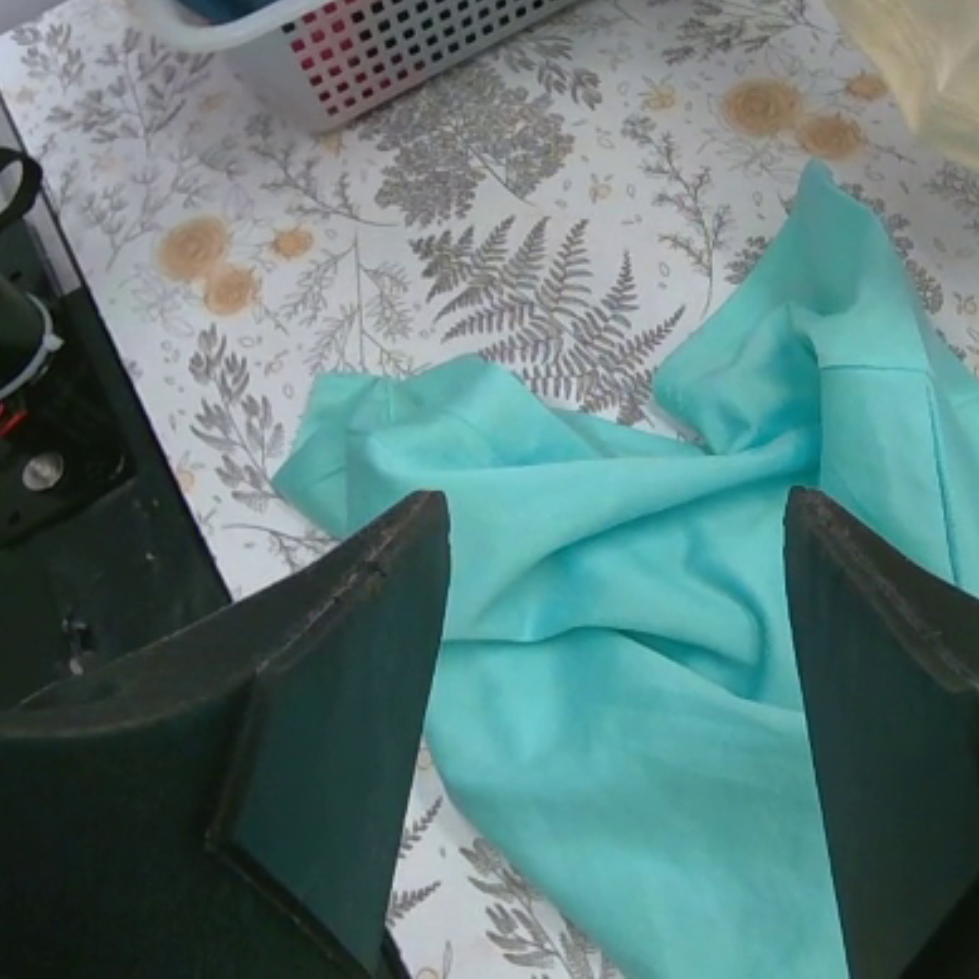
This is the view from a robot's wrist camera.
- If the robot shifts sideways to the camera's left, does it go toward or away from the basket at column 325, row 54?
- toward
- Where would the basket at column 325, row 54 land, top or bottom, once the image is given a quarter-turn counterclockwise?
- bottom
